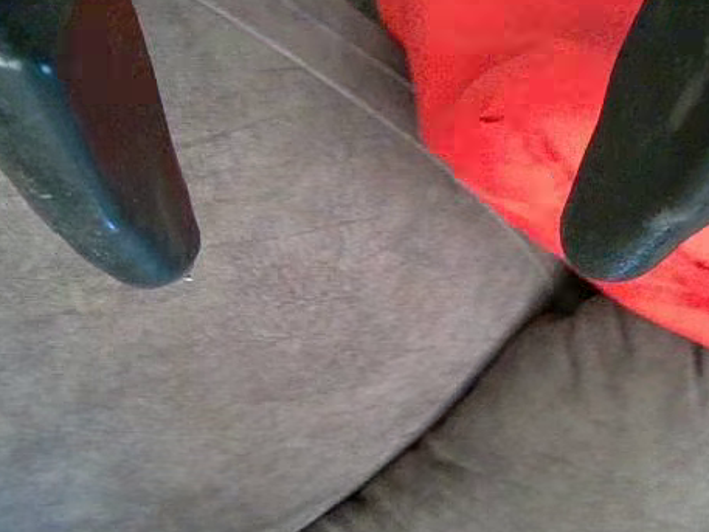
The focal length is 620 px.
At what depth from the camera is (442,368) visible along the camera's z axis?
350 millimetres

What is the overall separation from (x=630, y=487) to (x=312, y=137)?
0.232 meters

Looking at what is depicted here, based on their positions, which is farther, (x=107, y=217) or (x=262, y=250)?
(x=262, y=250)

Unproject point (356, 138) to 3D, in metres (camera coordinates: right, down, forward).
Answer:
(0.001, -0.057, 0.278)

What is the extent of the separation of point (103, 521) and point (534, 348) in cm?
26.8

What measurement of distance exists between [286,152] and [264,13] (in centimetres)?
6.3

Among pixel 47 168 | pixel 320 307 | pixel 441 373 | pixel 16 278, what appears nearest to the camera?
pixel 47 168

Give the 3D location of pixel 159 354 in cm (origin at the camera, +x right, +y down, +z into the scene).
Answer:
(-8.8, 4.0, 27.6)

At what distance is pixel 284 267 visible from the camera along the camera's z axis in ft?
0.896

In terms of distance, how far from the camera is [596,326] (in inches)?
12.52

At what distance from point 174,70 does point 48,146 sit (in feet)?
0.615

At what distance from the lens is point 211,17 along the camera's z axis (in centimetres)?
24.6

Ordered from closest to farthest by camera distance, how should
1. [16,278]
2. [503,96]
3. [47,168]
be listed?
[47,168]
[503,96]
[16,278]

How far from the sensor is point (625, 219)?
3.32 inches

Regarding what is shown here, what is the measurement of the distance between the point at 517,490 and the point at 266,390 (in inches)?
5.75

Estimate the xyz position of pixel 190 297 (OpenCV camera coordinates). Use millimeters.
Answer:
(-70, 13, 263)

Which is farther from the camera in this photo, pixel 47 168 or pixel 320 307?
pixel 320 307

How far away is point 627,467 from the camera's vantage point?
30.2 centimetres

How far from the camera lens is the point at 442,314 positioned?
0.328 meters

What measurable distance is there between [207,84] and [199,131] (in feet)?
0.061

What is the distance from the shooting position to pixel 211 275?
10.30 inches

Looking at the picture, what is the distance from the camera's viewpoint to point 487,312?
343 millimetres

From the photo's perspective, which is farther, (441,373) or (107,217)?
(441,373)
